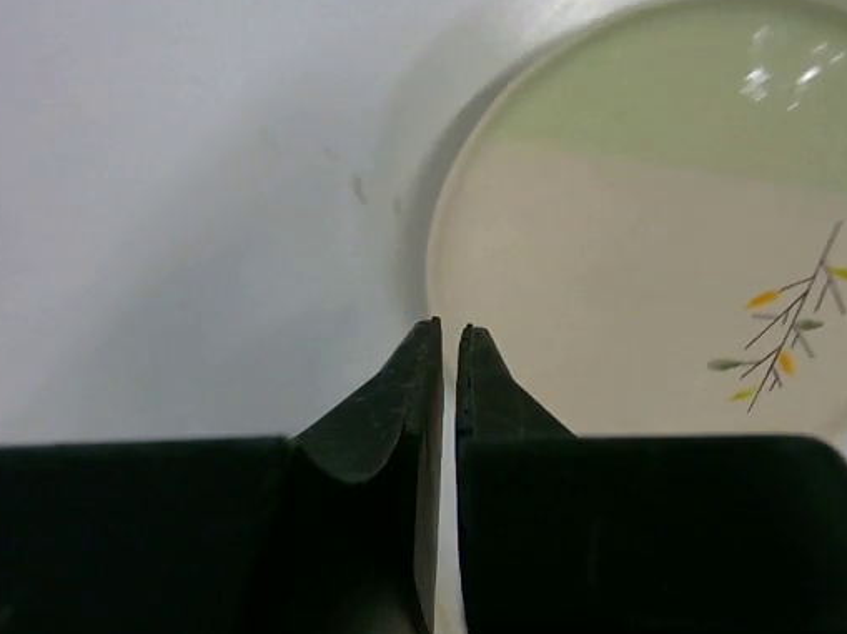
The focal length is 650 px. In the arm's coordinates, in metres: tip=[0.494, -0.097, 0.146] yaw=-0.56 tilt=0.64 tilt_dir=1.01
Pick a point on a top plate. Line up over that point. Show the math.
Top plate: at (686, 237)
Spot straight below the gripper: (470, 243)
Offset right in the picture ≈ 0.085 m
Offset up in the picture ≈ 0.001 m
Picture right, in the arm's axes = (cos(yaw), sin(yaw)) = (cos(-0.56), sin(-0.56)) = (0.847, -0.531)
Picture up, in the arm's axes = (-sin(yaw), cos(yaw)) = (0.531, 0.847)
Move = offset right · picture right + offset up · picture up = 0.085 · (0.847, -0.531) + 0.001 · (0.531, 0.847) = (0.073, -0.044) m
New position = tip + move = (0.494, -0.097) + (0.073, -0.044) = (0.567, -0.141) m
Length of the move = √(0.073² + (-0.044)²) = 0.085 m
Lined up before moving (within 0.02 m)? 0.085 ≥ 0.02, so no
